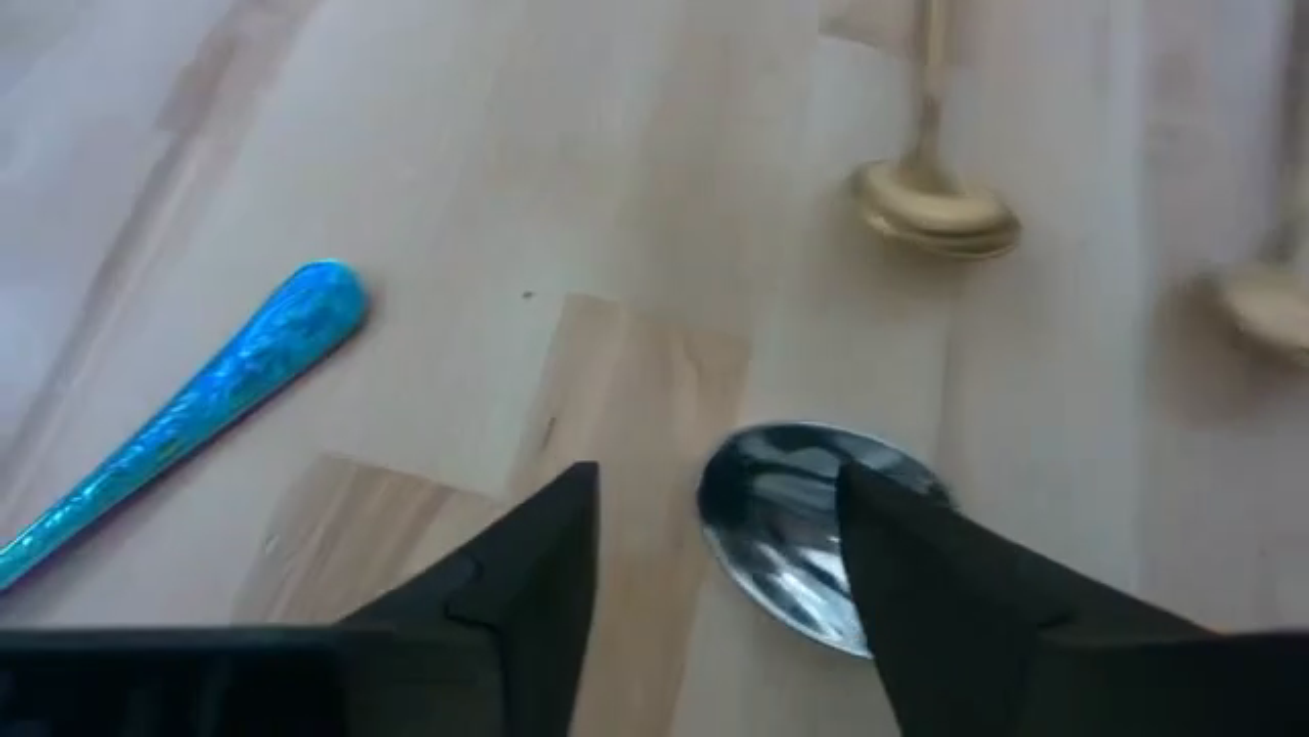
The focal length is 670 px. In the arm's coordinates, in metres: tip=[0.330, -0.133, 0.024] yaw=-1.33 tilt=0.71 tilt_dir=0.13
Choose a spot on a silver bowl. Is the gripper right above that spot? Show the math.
Silver bowl: pixel (796, 527)
Going straight down, the gripper lands at: (709, 503)
Gap right in the image ≈ 0.017 m
Gap up in the image ≈ -0.004 m
Image right, in the arm's axes = (cos(yaw), sin(yaw)) = (cos(-1.33), sin(-1.33)) = (0.238, -0.971)
Image up, in the arm's axes = (-sin(yaw), cos(yaw)) = (0.971, 0.238)
Move = gap right × image right + gap up × image up = 0.017 × (0.238, -0.971) + (-0.004) × (0.971, 0.238) = (0.000, -0.017) m
New position = tip + move = (0.330, -0.133) + (0.000, -0.017) = (0.330, -0.150) m
Length of the move = √(0.000² + (-0.017)²) = 0.017 m
Lined up (within 0.02 m)? 0.017 < 0.02, so yes
